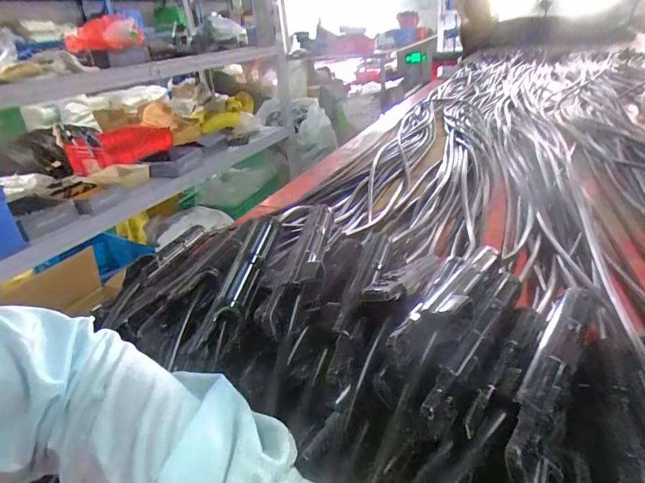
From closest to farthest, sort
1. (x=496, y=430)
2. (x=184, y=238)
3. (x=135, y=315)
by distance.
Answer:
(x=496, y=430), (x=135, y=315), (x=184, y=238)

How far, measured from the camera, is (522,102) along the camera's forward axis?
4.100ft

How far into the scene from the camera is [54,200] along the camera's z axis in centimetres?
150.0

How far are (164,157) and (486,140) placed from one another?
4.752ft

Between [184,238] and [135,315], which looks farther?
[184,238]

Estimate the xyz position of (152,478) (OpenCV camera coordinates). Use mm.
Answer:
(-96, 134, 227)

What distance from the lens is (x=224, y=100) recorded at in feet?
7.825

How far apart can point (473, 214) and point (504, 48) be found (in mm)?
1681

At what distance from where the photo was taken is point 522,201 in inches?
27.23

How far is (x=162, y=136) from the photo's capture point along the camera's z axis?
2116mm

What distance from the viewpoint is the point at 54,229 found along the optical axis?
1363 mm

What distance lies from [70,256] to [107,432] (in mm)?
1343

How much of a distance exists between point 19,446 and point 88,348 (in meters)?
0.060

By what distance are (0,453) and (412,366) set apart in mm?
242

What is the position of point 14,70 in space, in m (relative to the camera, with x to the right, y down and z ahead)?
(-1.016, -0.564, 1.325)

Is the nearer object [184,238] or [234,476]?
[234,476]

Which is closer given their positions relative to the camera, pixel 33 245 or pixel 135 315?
pixel 135 315

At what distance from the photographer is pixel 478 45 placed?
1.995m

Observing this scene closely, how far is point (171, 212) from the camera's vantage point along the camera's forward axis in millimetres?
2197

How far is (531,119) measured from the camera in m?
1.102

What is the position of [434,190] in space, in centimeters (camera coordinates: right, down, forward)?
(20.3, -9.2, 73.0)

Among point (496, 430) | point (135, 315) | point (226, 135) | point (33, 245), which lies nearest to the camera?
point (496, 430)

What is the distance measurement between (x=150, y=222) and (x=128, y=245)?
0.160 meters
